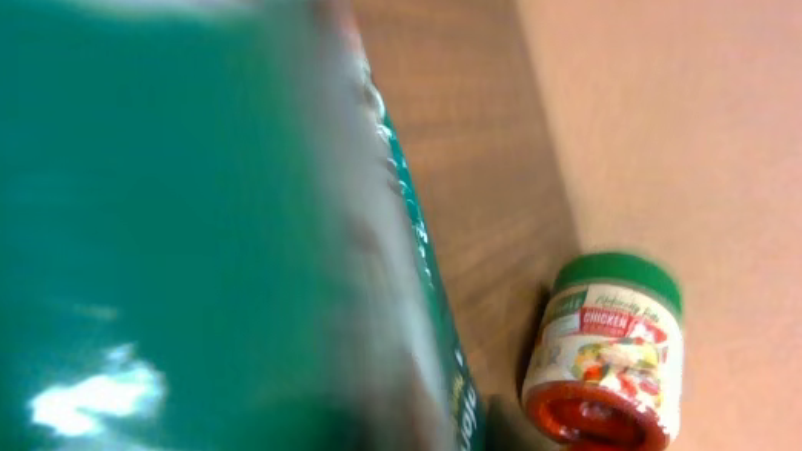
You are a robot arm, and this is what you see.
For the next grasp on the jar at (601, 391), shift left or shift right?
Right.
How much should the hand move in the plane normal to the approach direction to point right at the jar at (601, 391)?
Right: 0.08m; down: 0.07m.
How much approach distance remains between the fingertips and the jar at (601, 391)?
0.09m.
